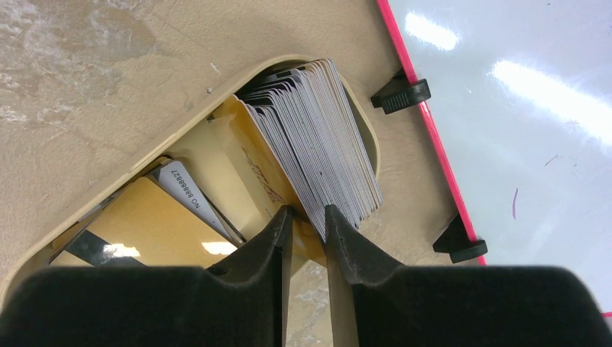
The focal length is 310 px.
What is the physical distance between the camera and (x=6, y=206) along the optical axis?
0.474 feet

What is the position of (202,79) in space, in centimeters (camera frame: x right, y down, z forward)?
(-6.0, -5.5, 17.2)

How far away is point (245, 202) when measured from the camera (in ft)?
0.655

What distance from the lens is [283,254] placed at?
97 mm

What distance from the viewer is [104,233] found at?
147 mm

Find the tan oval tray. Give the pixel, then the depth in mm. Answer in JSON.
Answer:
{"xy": [130, 163], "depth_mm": 163}

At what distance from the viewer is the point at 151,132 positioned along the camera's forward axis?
166 mm

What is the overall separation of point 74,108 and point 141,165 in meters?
0.041

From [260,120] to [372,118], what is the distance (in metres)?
0.124

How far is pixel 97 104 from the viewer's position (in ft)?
0.498

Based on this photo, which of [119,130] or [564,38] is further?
[564,38]

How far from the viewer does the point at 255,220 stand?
20.6 centimetres

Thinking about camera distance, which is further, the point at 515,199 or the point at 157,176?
the point at 515,199

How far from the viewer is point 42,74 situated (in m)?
0.140

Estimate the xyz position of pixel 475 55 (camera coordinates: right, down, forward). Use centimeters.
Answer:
(10.4, -7.9, 19.8)

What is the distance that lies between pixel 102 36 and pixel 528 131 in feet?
0.866

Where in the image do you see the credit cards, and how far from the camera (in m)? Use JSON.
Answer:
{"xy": [325, 144], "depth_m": 0.148}

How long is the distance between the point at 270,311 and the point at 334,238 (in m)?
0.036

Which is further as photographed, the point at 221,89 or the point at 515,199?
the point at 515,199
